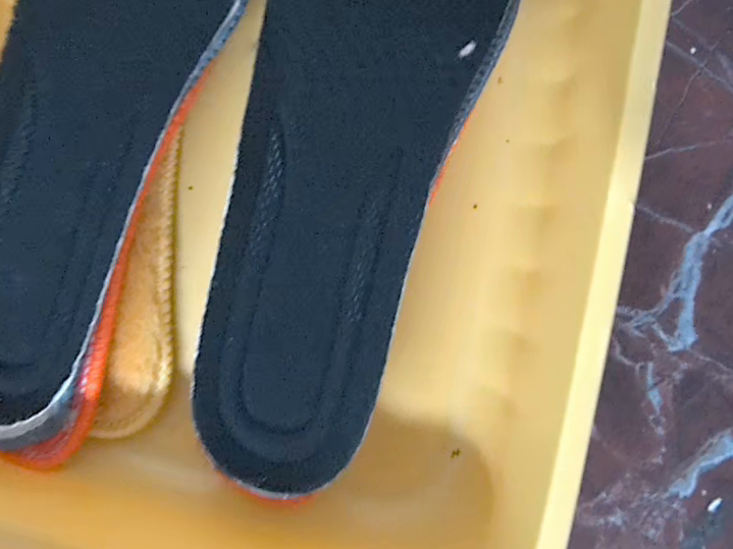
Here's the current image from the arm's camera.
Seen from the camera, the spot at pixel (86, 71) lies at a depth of 240 millimetres.
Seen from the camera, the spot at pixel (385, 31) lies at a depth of 235 millimetres.
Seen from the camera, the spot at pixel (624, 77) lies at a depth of 207 millimetres.
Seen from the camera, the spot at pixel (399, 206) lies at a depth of 236 millimetres.
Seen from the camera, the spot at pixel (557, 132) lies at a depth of 259 millimetres.
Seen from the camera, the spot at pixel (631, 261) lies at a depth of 277 millimetres.
